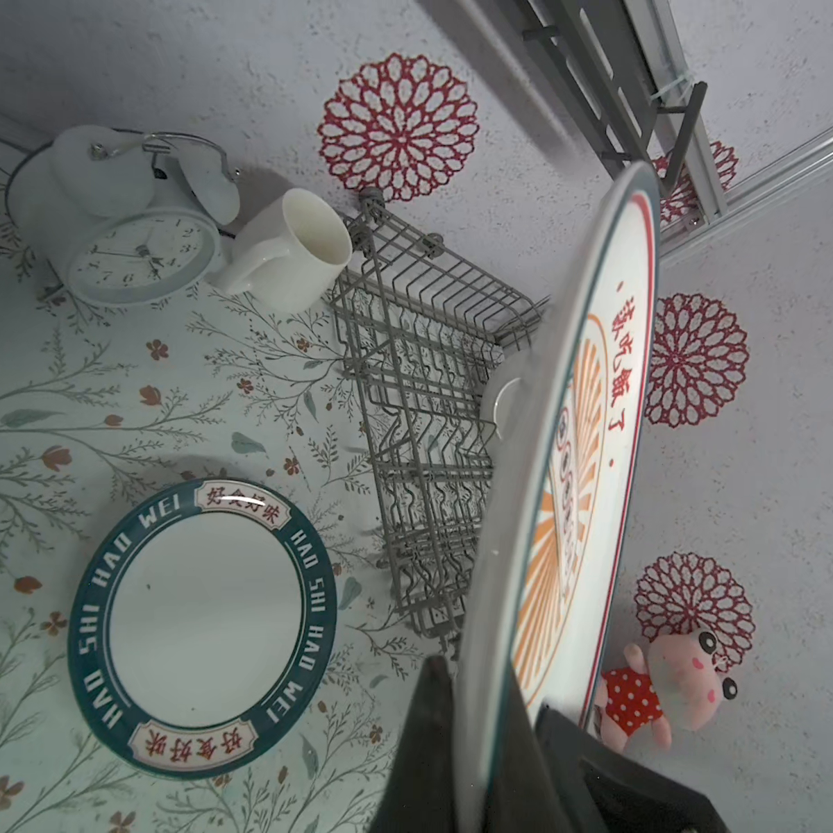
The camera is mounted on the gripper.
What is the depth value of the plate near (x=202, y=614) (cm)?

Depth: 32.1 cm.

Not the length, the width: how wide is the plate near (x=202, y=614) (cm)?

Maybe 16.8 cm.

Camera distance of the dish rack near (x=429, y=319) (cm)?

The camera is 68.2 cm from the dish rack near (x=429, y=319).

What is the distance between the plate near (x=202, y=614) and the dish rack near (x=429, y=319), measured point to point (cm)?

Close to 45.9 cm.

